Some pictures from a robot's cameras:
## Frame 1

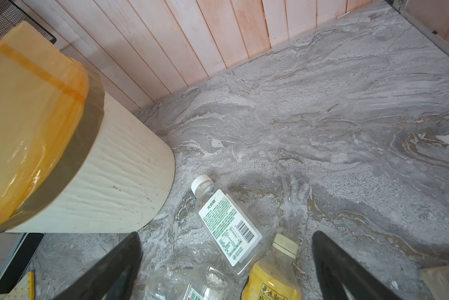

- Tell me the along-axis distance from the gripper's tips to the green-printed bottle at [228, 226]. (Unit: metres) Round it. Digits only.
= 0.12
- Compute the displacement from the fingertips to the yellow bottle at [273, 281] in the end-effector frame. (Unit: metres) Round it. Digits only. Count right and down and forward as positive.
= [0.06, 0.13, 0.04]
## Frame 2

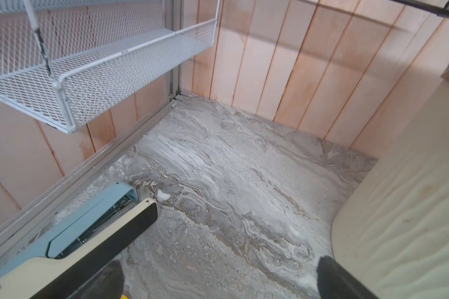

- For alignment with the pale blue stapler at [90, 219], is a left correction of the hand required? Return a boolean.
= True
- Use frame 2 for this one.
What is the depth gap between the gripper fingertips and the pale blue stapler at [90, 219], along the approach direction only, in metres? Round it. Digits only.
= 0.11
